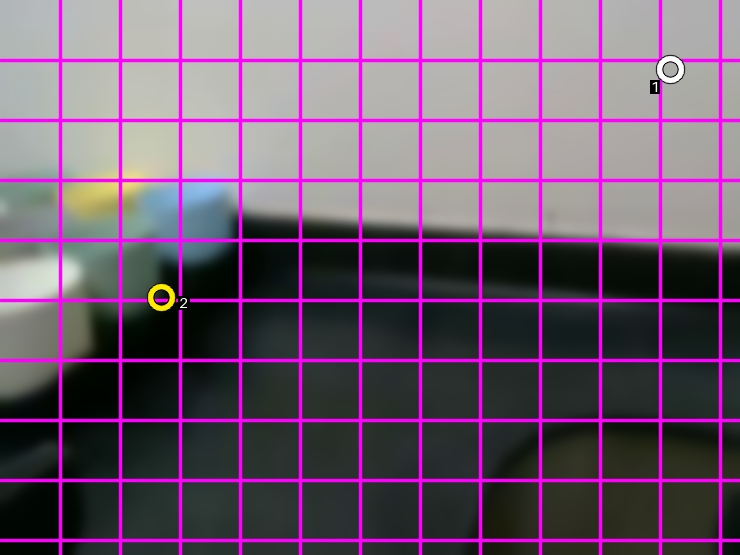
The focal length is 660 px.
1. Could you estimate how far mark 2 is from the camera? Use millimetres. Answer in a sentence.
The depth is 505 mm.
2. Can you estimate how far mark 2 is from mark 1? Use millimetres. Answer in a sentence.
It's about 406 mm.
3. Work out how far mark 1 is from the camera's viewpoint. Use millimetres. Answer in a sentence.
I'd say 442 mm.
